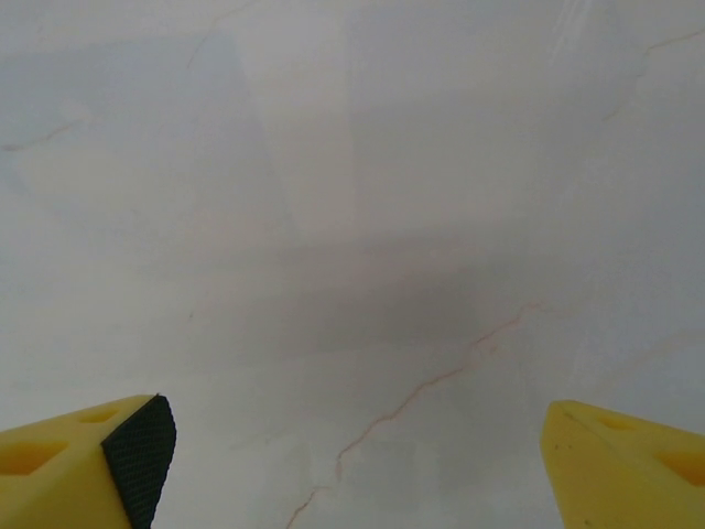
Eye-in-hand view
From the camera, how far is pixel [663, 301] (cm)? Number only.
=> 19.1
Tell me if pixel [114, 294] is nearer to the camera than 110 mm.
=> No.
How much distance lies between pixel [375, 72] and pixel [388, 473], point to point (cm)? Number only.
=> 22.0
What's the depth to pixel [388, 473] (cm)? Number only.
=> 16.8
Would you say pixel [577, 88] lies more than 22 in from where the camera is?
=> No.
